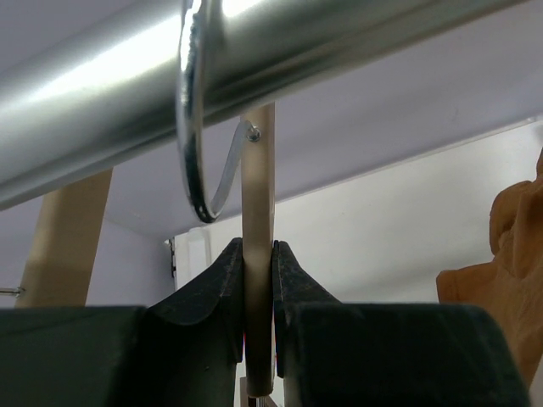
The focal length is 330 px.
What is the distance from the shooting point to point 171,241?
23.55 inches

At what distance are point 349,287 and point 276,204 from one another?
6.91 inches

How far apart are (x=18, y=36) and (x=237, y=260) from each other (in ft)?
0.829

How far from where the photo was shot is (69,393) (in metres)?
0.029

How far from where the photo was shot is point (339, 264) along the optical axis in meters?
0.479

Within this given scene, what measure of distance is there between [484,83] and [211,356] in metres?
0.447

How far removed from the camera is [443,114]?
423mm

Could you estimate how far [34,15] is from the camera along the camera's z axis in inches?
8.88

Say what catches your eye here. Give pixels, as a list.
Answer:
- wooden hanger [257,212]

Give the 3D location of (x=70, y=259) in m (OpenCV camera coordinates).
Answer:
(-0.091, 0.023, 0.147)

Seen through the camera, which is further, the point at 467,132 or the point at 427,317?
the point at 467,132

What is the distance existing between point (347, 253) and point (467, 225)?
163mm

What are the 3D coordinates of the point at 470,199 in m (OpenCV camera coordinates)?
(0.268, -0.012, 0.449)

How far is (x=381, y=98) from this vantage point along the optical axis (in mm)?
378

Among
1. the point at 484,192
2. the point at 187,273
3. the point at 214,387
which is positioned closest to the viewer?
the point at 214,387

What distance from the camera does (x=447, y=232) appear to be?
445 mm

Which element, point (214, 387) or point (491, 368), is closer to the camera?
point (491, 368)

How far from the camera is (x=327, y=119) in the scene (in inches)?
15.60
